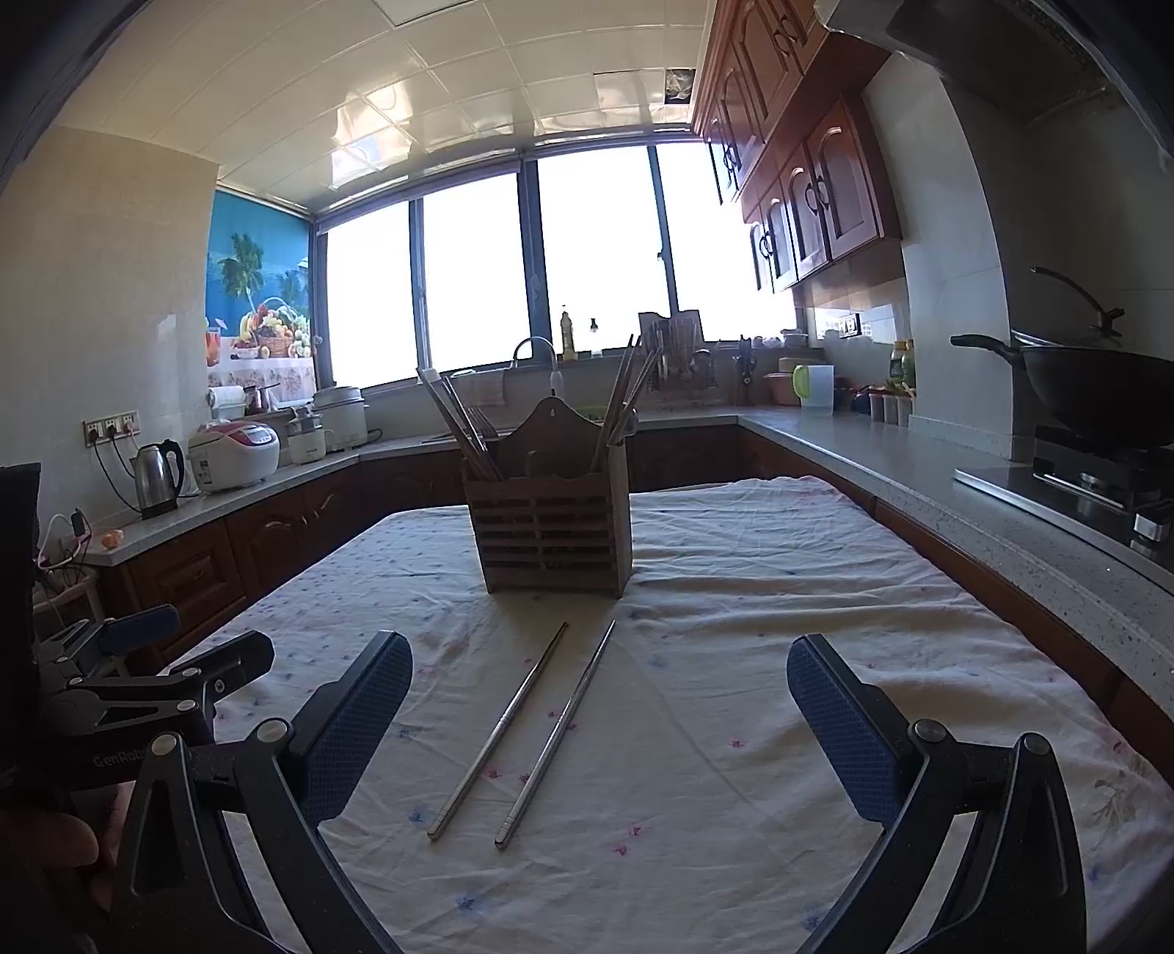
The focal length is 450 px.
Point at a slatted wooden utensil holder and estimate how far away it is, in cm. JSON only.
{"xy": [552, 525], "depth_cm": 41.2}
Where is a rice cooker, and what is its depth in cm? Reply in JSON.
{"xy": [230, 455], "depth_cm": 105.6}
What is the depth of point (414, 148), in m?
1.653
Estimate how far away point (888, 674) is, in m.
0.236
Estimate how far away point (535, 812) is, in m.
0.186
